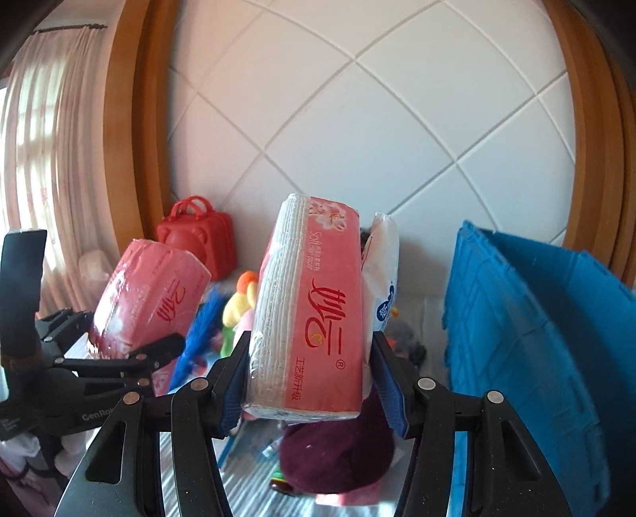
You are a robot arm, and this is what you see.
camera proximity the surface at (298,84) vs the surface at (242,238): surface at (298,84)
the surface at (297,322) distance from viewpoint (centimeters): 10.0
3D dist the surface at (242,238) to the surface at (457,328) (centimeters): 75.0
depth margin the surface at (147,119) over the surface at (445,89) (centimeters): 18.9
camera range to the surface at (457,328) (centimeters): 35.9
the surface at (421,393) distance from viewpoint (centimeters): 6.9
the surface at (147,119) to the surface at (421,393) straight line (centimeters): 110.7
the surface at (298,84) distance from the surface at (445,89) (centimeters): 43.2
